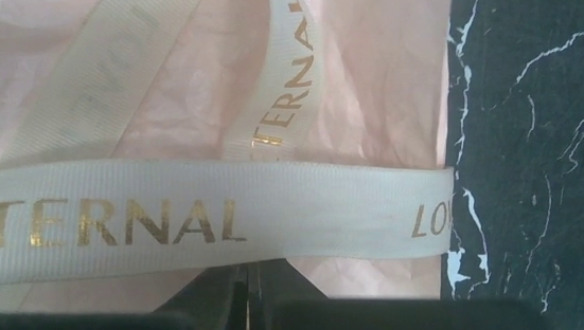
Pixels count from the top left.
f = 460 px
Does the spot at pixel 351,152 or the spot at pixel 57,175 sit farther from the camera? the spot at pixel 351,152
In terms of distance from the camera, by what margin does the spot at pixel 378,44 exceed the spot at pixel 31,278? 4.8cm
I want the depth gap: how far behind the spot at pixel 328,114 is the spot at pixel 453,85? 3.2cm
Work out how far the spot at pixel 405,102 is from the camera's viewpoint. 13.7cm
